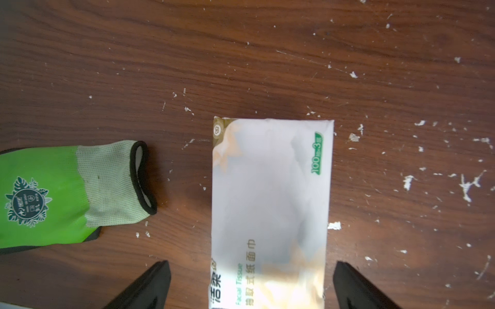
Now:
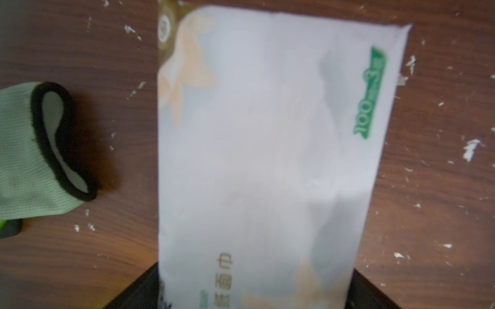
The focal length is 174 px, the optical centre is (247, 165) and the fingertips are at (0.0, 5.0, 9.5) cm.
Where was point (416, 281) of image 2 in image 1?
[384, 280]
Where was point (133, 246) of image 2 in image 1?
[176, 248]
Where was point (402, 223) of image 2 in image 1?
[368, 234]
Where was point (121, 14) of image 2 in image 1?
[183, 101]
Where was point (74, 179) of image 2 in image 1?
[146, 200]
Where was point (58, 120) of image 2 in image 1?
[139, 162]
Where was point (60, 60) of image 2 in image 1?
[143, 126]
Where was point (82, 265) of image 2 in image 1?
[137, 263]
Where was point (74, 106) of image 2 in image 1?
[148, 153]
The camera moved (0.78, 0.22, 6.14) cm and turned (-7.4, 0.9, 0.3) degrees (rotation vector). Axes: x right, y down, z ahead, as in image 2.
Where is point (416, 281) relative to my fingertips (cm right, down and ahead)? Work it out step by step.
In image 1: (384, 280)
Lens distortion: small
With the camera's turn undone = (384, 280) rotated by (7.4, -0.9, -0.3) degrees = (371, 248)
Disparity in x = 371 - 416 = -45 px
Pixels from centre = 371 - 247 = 124 px
Depth = (focal length × move right - pixels from centre × move ahead) / disparity = (174 × 0.78 - 124 × 6.14) / (-45) = (135.72 - 761.36) / (-45) = -625.64 / (-45) = 13.9 cm
Right of the camera ≈ 13.6 cm
Down from the camera ≈ 8.7 cm
From the fingertips = (right, down, depth) - fingertips = (13.6, 8.7, 13.9) - (0.0, 5.0, 9.5) = (13.6, 3.7, 4.4) cm
Between the fingers? no
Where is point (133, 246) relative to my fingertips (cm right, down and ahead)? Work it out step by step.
In image 1: (176, 248)
Lens distortion: small
With the camera's turn undone = (176, 248) rotated by (7.4, -0.9, -0.3) degrees = (177, 223)
Disparity in x = 177 - 133 = 44 px
Pixels from centre = 177 - 247 = -70 px
Depth = (focal length × move right - pixels from centre × move ahead) / disparity = (174 × 0.78 - (-70) × 6.14) / 44 = (135.72 - (-429.8)) / 44 = 565.52 / 44 = 12.9 cm
Right of the camera ≈ -8.5 cm
Down from the camera ≈ 5.6 cm
From the fingertips = (right, down, depth) - fingertips = (-8.5, 5.6, 12.9) - (0.0, 5.0, 9.5) = (-8.5, 0.6, 3.4) cm
Between the fingers? no
